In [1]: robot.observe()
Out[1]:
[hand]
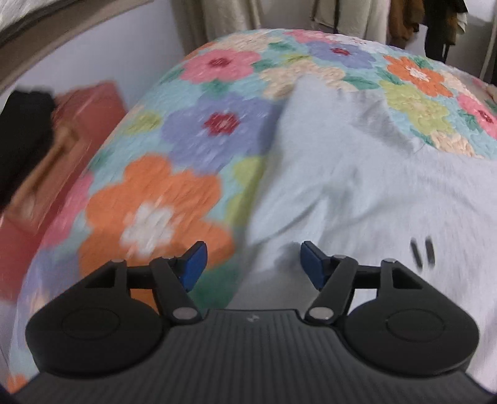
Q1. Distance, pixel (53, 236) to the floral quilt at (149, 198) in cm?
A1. 13.7 cm.

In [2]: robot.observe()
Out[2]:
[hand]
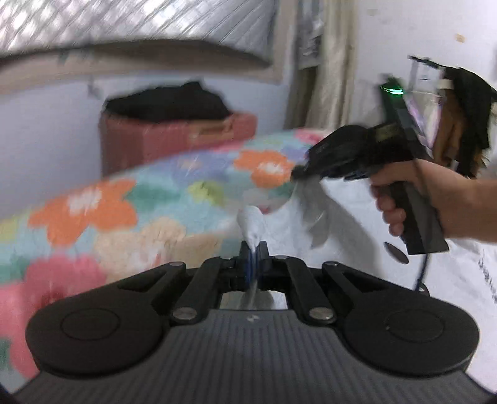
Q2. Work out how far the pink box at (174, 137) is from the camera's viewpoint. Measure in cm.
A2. 50.3 cm.

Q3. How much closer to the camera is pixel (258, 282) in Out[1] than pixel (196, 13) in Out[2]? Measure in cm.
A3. 39.6 cm.

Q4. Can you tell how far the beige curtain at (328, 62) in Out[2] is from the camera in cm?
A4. 113.8 cm.

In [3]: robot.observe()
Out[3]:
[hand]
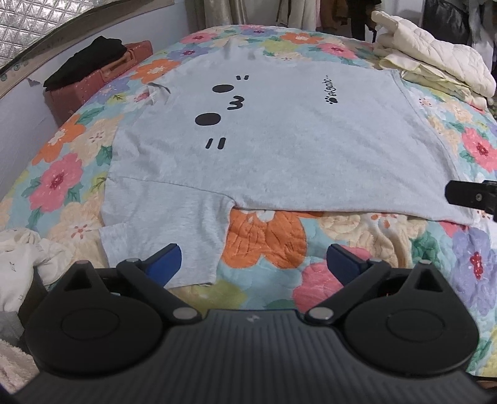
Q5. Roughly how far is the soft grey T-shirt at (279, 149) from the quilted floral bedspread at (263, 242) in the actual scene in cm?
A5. 17.3 cm.

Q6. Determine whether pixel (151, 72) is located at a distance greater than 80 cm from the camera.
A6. No.

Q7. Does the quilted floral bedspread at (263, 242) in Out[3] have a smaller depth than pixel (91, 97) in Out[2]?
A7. Yes.

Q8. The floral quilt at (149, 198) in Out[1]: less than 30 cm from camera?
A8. Yes.

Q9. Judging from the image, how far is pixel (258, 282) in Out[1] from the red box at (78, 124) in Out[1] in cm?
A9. 34.3 cm.

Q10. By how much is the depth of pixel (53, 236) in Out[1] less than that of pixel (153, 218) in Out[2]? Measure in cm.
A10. 10.7 cm.

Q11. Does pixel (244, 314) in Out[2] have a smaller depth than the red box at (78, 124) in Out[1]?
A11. Yes.

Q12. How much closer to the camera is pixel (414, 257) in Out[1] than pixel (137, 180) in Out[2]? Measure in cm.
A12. 20.9 cm.

